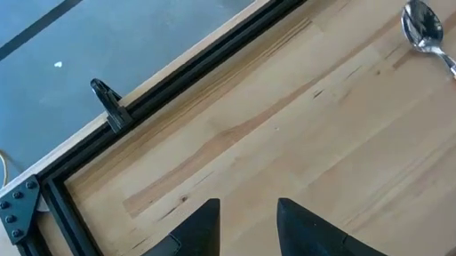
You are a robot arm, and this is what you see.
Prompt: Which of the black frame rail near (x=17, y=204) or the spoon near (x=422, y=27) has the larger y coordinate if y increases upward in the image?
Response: the spoon

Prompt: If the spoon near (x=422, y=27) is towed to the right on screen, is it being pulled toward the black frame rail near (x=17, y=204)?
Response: no

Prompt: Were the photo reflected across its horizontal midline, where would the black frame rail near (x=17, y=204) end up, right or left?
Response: left

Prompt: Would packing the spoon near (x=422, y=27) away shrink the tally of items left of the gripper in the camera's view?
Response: no

